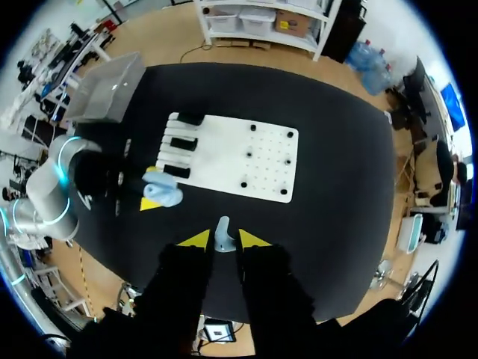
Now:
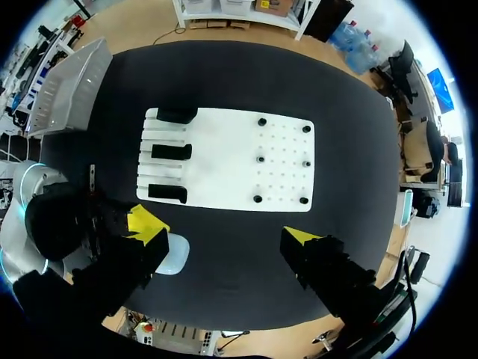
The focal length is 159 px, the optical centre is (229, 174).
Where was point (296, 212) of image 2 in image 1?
[277, 202]
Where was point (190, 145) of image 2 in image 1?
[196, 139]
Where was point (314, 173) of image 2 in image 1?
[295, 170]
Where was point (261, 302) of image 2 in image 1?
[240, 287]
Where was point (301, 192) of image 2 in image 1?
[282, 185]
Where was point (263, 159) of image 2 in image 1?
[251, 156]
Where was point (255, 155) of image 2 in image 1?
[245, 152]
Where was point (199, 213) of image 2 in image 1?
[197, 191]
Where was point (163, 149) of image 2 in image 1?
[179, 142]
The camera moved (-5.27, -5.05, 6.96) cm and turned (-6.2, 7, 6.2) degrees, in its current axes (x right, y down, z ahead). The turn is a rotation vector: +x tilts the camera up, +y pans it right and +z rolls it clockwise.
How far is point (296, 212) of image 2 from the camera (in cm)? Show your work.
Match in image 1: (277, 202)
Lens distortion: too large to triangulate
Depth: about 24.7 cm
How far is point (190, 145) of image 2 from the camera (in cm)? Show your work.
Match in image 1: (196, 139)
Lens distortion: small
With the camera's turn undone = (196, 139) rotated by (6.2, -7, -6.2) degrees = (169, 124)
Parallax in x = 169 - 190 = -21 px
Pixels from centre = 169 - 229 = -60 px
Depth = (focal length * move right - pixels from centre * move ahead) / parallax = (159 * (-5.27) - (-60) * 6.96) / (-21) = (-837.93 - (-417.6)) / (-21) = -420.33 / (-21) = 20.0 cm
